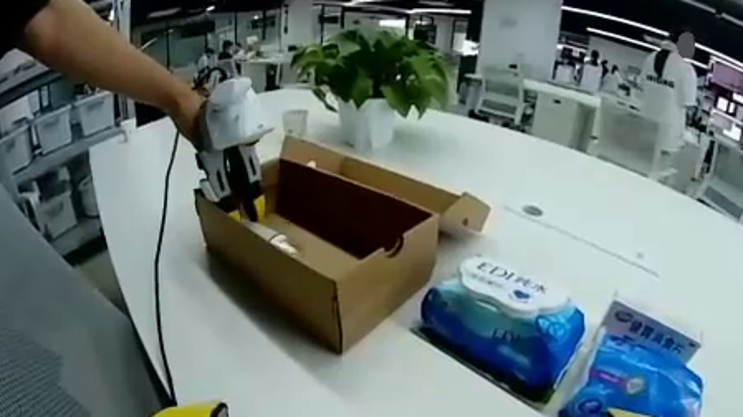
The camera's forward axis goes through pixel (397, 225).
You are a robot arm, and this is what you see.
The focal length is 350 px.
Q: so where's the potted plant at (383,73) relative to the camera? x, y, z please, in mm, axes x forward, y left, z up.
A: (703, 70, 393)
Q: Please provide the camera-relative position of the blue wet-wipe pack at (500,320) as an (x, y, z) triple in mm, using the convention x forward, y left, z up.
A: (295, -75, -61)
